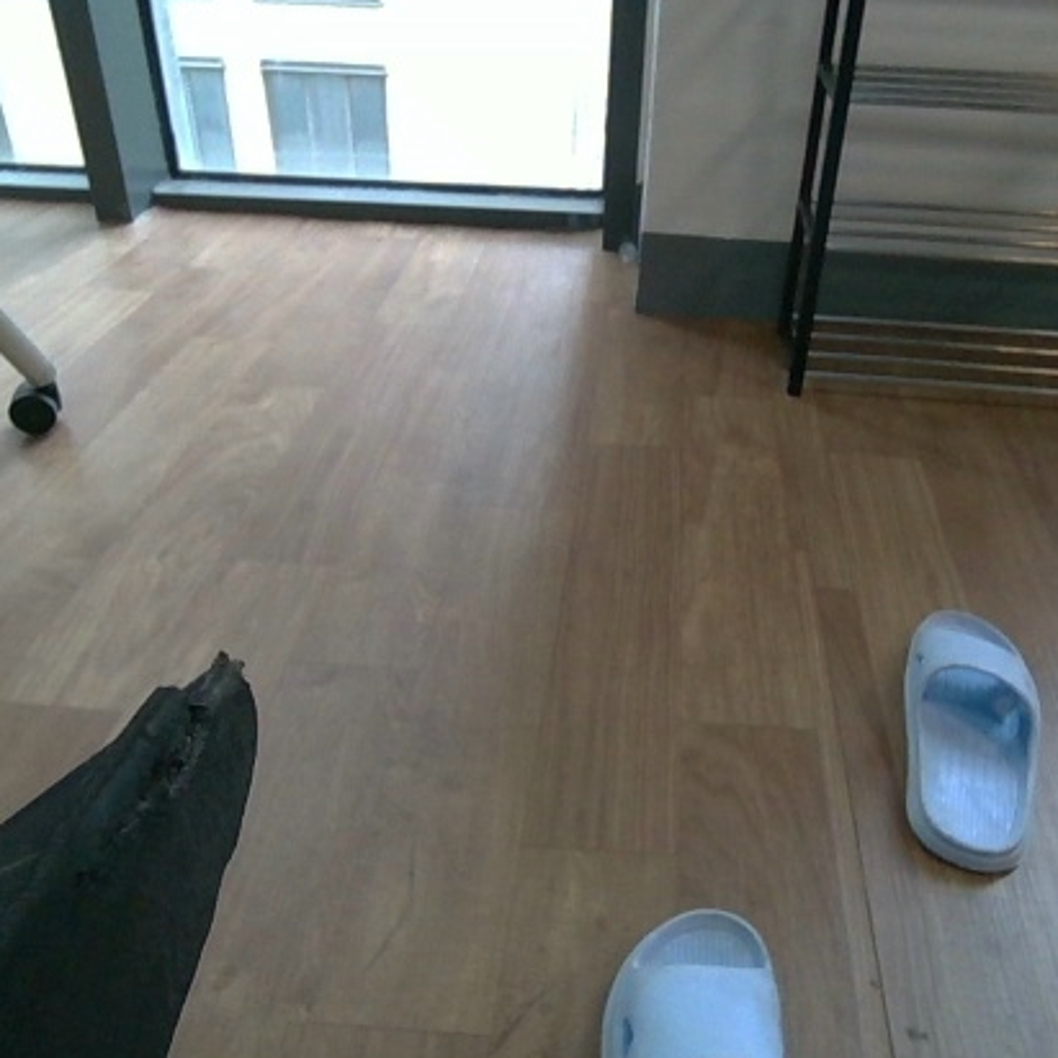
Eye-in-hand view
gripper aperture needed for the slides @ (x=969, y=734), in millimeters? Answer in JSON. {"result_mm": 91}
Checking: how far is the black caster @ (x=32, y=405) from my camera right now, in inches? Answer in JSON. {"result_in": 45.3}
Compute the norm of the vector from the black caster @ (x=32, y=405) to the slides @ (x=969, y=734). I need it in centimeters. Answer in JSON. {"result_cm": 102.0}
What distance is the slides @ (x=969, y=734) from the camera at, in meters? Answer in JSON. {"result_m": 0.737}
